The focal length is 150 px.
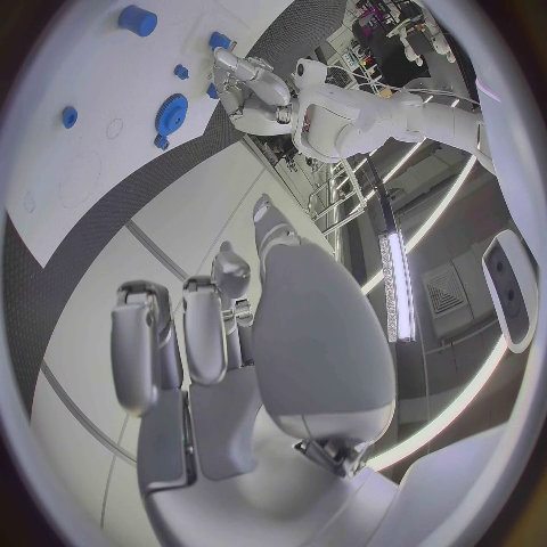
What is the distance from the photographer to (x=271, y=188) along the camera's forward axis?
4.318 ft

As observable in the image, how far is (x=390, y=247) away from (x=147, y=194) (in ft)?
2.776

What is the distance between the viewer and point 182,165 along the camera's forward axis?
1.153 feet

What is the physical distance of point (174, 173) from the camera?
342 millimetres

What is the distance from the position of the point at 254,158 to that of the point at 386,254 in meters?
1.172

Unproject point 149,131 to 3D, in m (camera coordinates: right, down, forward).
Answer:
(-0.180, -0.173, 0.154)

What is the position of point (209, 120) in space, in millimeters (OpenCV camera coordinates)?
(-144, -299, 288)

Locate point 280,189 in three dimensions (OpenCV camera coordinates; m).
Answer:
(0.110, -0.605, 1.310)

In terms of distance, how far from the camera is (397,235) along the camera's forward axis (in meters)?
0.522

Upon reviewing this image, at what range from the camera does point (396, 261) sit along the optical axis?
51.4 centimetres

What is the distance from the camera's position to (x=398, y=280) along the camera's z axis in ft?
1.627

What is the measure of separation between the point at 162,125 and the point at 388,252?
2.556 feet

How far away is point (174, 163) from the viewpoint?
306 mm

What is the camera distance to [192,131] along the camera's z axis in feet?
0.866

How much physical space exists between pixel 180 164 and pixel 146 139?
19.5cm

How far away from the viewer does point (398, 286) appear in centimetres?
49.2
